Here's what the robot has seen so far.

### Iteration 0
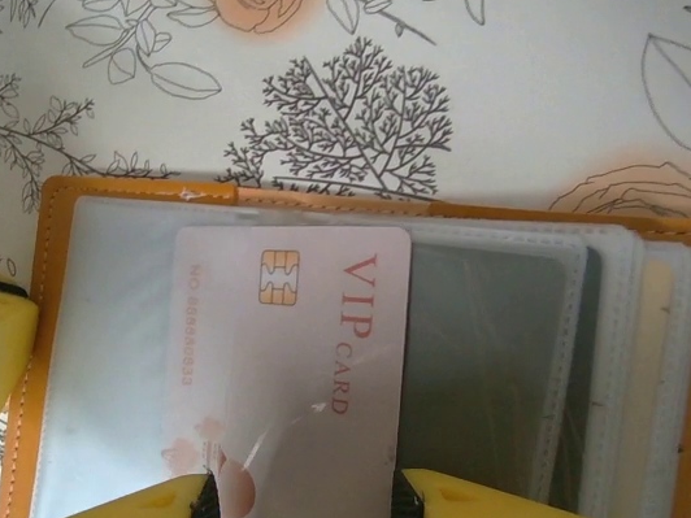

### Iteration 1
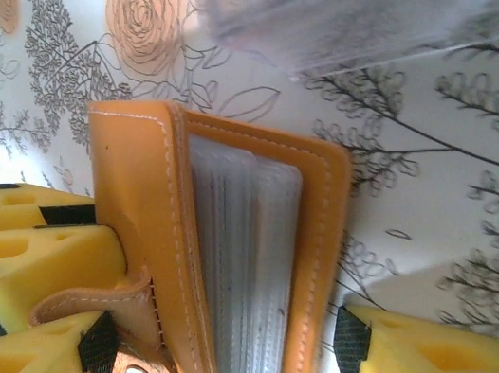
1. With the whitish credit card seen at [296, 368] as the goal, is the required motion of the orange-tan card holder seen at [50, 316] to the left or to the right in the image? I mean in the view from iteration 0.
right
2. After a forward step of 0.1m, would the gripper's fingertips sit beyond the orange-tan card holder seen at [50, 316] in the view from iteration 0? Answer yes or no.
yes
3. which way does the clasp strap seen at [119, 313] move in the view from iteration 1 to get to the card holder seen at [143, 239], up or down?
up
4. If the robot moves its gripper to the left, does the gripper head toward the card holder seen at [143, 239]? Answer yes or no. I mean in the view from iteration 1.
yes
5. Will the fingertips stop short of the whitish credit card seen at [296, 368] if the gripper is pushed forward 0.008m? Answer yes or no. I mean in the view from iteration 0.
yes
